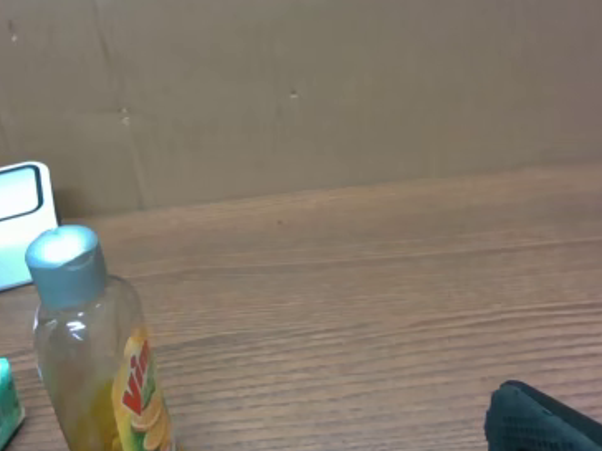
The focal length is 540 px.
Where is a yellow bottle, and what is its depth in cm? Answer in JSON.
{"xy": [91, 332], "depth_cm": 22.8}
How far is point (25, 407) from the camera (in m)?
0.375
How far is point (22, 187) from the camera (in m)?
0.560
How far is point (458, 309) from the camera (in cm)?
39.8
